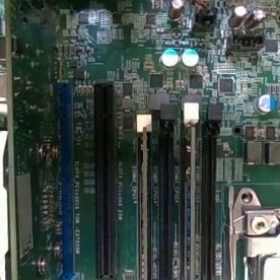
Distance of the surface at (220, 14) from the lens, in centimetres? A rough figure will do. 19 centimetres
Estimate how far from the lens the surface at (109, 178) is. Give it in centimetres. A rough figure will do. 19 centimetres
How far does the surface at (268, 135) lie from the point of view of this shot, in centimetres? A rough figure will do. 19 centimetres
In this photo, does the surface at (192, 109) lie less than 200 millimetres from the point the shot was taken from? Yes
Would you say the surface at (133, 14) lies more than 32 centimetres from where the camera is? No
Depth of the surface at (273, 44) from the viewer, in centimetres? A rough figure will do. 19 centimetres
